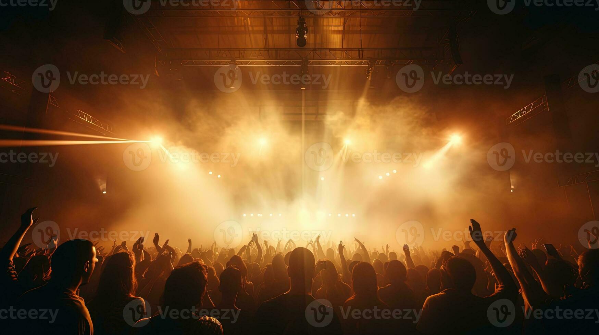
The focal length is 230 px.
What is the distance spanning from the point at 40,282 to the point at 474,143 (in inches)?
575

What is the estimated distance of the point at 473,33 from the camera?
799 cm

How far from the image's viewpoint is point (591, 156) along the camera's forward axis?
742cm

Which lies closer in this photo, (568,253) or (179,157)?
(568,253)

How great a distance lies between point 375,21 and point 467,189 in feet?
31.3

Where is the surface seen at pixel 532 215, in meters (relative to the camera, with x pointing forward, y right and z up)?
(9.31, 9.36, -1.95)

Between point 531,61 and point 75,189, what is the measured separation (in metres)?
18.4

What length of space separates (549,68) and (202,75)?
13.2m

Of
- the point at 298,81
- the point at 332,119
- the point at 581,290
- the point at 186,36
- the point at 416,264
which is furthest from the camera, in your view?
the point at 332,119

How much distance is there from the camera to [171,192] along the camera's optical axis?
46.3ft

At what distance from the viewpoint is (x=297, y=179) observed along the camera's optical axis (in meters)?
16.9

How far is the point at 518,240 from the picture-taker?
9812 millimetres

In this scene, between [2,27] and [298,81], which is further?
[298,81]

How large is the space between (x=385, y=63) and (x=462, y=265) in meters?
8.14

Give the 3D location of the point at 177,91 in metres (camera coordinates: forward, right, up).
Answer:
(10.88, -5.75, 3.60)

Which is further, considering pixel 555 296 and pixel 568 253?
pixel 568 253

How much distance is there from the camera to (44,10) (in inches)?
253

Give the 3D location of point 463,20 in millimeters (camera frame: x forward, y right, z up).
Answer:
(6980, 4948, 4447)

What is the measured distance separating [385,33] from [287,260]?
9.05 m

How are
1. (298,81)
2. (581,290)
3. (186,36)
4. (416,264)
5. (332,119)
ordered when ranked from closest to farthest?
(581,290), (416,264), (186,36), (298,81), (332,119)

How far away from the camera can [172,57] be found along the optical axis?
855 cm

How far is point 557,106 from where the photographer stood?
25.9ft

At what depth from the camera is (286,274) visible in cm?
333
